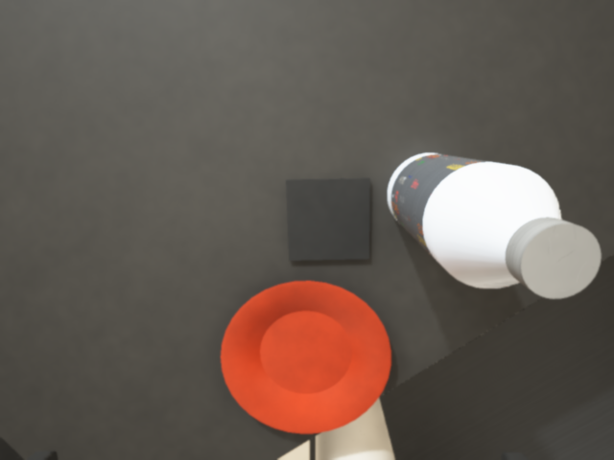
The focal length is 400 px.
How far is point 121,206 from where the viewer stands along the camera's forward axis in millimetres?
333

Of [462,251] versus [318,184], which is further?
[318,184]

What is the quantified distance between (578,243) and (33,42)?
0.375m

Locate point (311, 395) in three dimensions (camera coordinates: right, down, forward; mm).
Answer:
(4, 151, 367)

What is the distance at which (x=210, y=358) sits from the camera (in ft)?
1.196

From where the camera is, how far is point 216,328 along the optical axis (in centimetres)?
35.7

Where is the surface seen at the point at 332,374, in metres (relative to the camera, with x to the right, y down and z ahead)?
(0.023, 0.130, 0.362)

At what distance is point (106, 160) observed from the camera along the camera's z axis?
324mm

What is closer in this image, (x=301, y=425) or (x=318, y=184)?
(x=318, y=184)

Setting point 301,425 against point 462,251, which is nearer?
point 462,251

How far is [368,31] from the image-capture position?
30.0 centimetres

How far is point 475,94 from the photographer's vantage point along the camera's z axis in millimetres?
310

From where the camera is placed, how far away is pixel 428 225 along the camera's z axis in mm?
214

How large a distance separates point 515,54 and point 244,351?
0.323 meters

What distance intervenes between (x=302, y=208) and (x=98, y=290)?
19.3 cm

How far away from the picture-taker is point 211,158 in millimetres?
323

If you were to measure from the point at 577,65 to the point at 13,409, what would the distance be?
1.866ft
